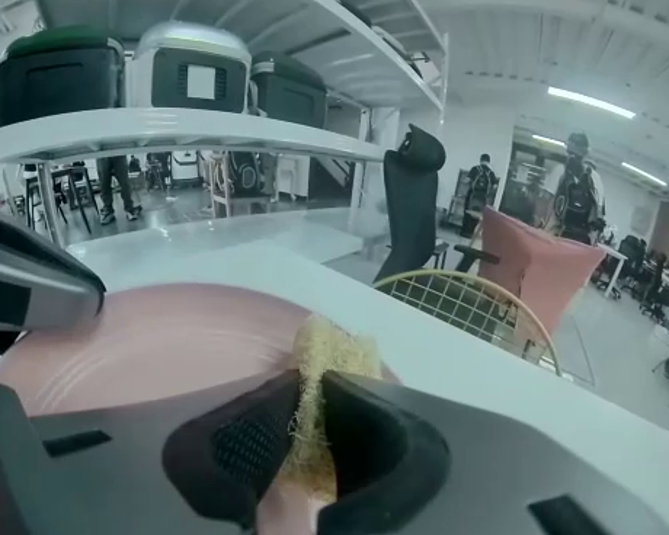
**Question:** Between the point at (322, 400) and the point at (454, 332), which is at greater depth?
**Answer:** The point at (454, 332)

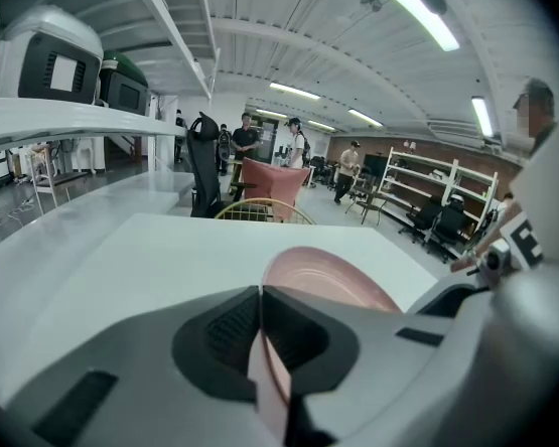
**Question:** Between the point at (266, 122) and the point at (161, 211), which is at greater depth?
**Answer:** The point at (266, 122)

